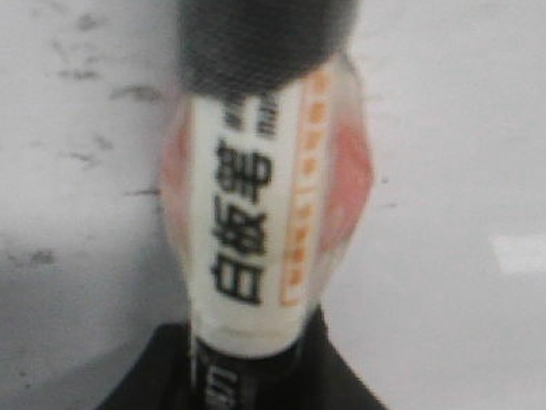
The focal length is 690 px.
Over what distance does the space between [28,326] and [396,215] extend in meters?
0.066

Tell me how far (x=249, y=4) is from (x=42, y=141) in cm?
5.0

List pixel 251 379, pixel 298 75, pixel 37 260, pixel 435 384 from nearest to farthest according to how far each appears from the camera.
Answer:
pixel 298 75
pixel 251 379
pixel 37 260
pixel 435 384

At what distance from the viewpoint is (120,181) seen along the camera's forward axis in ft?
0.342

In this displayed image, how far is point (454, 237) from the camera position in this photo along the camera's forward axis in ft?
0.377

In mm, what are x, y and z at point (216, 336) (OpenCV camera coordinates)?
(-7, 16, 86)

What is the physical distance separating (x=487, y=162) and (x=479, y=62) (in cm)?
1.6

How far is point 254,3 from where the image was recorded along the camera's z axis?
6.2 cm

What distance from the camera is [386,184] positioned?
0.109 metres

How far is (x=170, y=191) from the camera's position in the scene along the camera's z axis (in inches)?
3.37

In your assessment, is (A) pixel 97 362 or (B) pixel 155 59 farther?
(A) pixel 97 362

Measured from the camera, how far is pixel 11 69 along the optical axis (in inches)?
3.70

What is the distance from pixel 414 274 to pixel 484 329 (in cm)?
1.9

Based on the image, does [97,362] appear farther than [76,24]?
Yes

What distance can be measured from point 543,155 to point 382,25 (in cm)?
3.4

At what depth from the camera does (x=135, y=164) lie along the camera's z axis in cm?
10.3

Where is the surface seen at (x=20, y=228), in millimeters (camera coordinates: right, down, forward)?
(-40, 4, 107)

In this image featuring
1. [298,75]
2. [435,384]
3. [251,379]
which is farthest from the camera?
[435,384]

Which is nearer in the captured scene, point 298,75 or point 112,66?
point 298,75

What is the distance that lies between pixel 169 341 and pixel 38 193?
0.031m

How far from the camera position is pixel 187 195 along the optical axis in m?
0.079

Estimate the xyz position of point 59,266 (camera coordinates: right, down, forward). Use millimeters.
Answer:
(-35, 10, 112)

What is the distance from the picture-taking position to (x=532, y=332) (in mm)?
127
